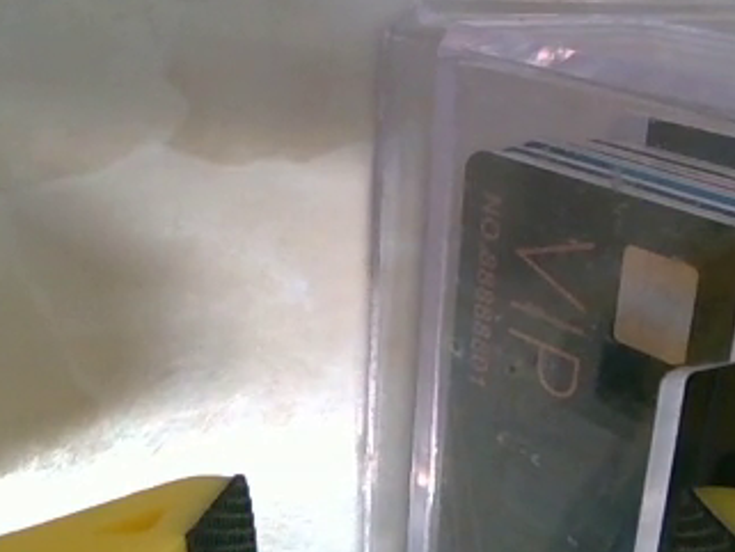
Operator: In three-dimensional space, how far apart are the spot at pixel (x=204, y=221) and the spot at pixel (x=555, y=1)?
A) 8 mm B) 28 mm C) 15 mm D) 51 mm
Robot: D)
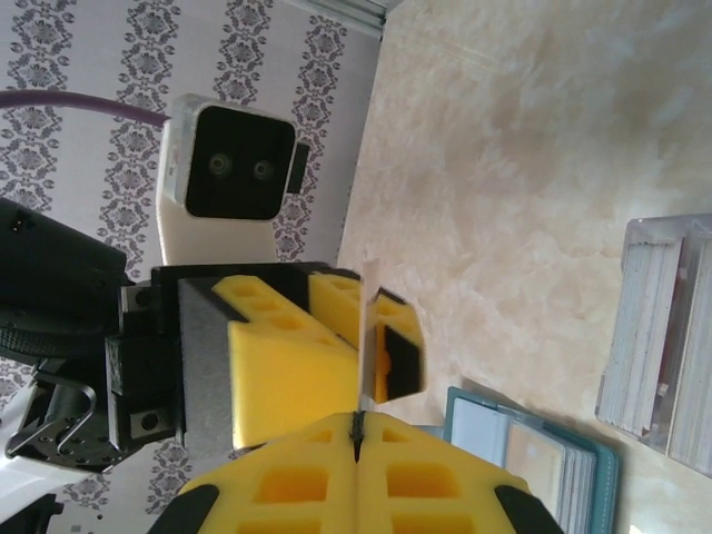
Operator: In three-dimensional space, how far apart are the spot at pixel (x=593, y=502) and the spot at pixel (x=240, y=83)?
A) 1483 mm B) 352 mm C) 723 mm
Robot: C)
